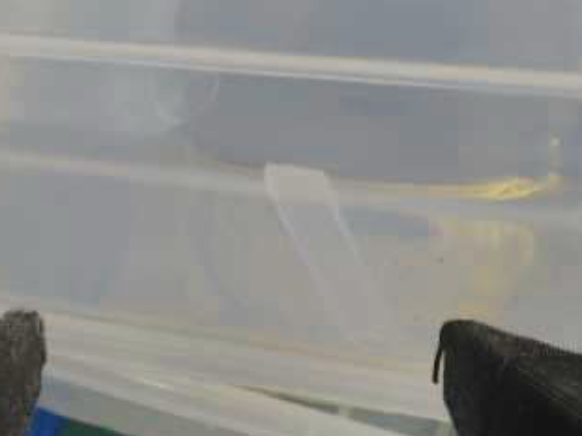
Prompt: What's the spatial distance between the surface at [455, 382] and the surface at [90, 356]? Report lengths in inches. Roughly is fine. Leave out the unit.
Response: 4

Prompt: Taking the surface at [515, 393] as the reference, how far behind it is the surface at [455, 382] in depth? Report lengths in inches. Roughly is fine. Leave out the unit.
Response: 1

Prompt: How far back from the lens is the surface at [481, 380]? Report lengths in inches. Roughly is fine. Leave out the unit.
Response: 6

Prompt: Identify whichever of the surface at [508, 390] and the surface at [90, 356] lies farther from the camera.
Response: surface at [90, 356]

